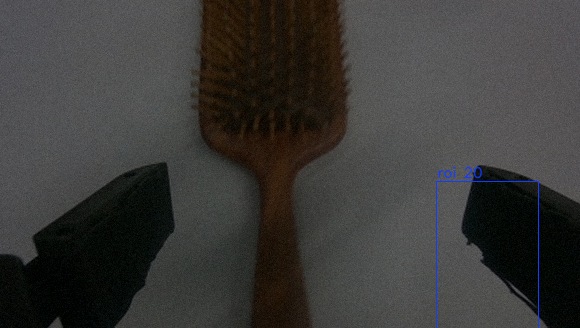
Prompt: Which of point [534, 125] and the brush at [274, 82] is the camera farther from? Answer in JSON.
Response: {"value": "point [534, 125]"}

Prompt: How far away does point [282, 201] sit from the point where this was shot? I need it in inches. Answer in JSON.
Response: {"value_in": 6.0}

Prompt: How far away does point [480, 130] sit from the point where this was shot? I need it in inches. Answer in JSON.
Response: {"value_in": 7.3}

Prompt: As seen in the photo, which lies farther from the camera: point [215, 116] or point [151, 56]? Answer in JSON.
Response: {"value": "point [151, 56]"}

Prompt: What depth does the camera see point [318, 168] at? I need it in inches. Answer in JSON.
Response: {"value_in": 6.8}

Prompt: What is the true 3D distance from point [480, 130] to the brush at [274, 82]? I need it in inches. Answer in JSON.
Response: {"value_in": 5.2}

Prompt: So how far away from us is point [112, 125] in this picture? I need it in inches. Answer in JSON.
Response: {"value_in": 6.8}

